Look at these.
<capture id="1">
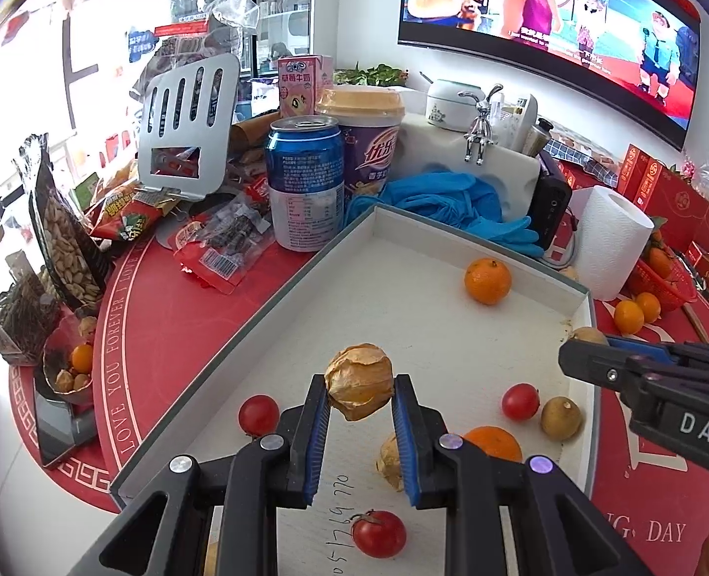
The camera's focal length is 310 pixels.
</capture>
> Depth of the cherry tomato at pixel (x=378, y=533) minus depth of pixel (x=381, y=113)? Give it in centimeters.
Roughly -12.5 centimeters
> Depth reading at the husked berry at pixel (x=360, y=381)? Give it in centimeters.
Roughly 10.1 centimeters
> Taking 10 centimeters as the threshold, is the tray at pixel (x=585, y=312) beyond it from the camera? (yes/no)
Yes
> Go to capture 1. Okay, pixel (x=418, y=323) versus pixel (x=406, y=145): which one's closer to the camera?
Pixel (x=418, y=323)
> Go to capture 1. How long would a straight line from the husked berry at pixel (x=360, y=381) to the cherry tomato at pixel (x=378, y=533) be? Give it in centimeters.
Roughly 6.9 centimeters
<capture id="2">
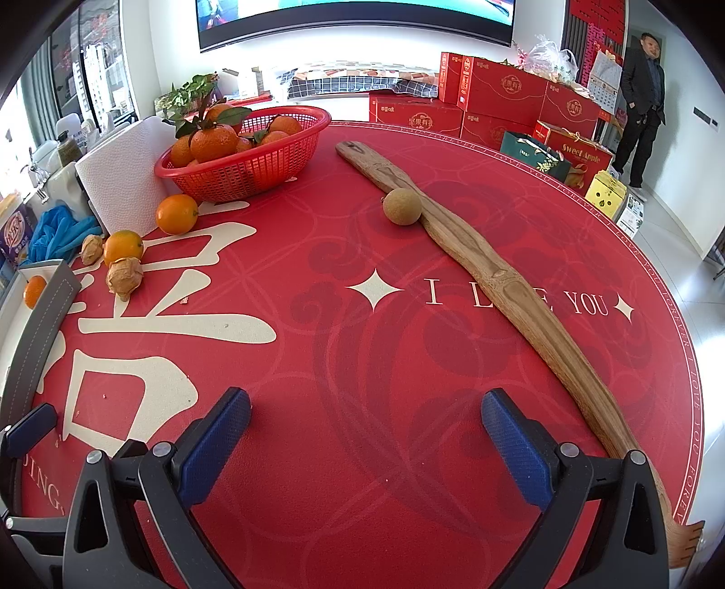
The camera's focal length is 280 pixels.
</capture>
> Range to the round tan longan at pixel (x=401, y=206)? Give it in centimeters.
Roughly 16.6 centimeters
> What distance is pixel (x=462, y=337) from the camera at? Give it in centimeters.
Roughly 13.2 centimeters
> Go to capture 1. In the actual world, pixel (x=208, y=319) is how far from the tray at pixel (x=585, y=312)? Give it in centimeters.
Roughly 29.4 centimeters
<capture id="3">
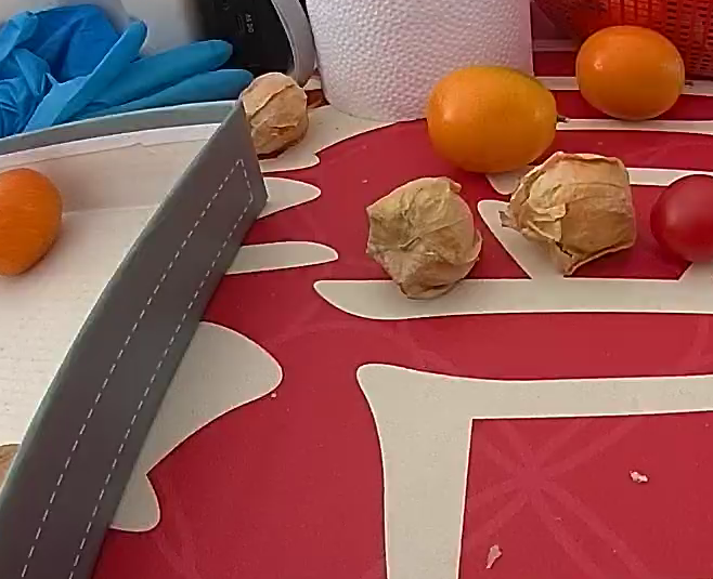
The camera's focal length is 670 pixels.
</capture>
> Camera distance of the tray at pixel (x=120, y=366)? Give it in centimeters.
Roughly 14.4 centimeters
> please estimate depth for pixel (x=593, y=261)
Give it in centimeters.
Roughly 16.1 centimeters
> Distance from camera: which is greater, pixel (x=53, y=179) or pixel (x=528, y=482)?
Pixel (x=53, y=179)
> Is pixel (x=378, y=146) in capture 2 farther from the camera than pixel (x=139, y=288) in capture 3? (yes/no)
Yes
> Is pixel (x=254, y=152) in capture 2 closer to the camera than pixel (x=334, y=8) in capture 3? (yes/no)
Yes
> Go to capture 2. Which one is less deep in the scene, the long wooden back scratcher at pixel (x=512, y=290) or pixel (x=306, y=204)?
The long wooden back scratcher at pixel (x=512, y=290)
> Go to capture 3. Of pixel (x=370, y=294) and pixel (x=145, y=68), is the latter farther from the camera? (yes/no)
Yes
